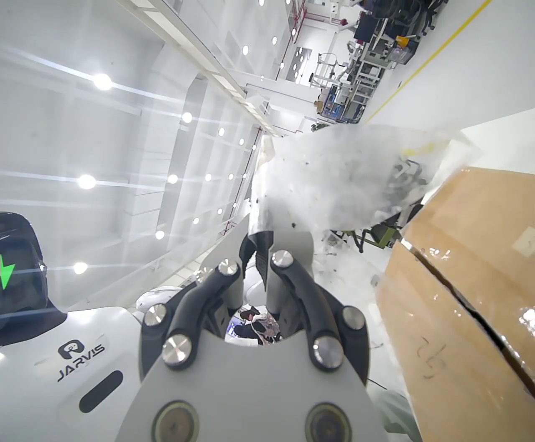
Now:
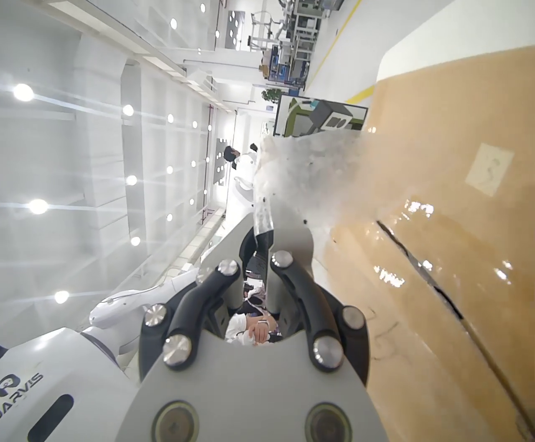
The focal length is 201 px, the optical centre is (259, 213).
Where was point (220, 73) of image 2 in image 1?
[276, 101]
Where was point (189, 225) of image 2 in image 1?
[211, 232]
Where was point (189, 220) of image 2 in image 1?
[213, 228]
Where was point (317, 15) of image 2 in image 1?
[382, 65]
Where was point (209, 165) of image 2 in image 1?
[244, 181]
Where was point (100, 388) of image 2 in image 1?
hidden
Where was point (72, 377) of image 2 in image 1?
[126, 356]
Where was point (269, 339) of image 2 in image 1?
hidden
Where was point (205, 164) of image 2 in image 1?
[241, 179]
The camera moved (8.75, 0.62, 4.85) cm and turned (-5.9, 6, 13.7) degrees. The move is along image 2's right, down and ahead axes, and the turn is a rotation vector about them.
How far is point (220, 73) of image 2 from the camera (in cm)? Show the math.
Match in image 1: (276, 101)
Lens distortion: small
With the camera's turn undone = (276, 101) rotated by (5.9, -6, -13.7) degrees = (224, 73)
Parallax in x = 224 − 220 = 4 px, too small to triangulate
Depth by eye ≈ 530.9 cm
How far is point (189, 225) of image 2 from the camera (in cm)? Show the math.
Match in image 1: (211, 232)
Lens distortion: small
With the camera's turn undone = (211, 232) rotated by (5.9, -6, -13.7) degrees = (192, 225)
Parallax in x = 192 − 189 = 3 px, too small to triangulate
Depth by eye ≈ 681.1 cm
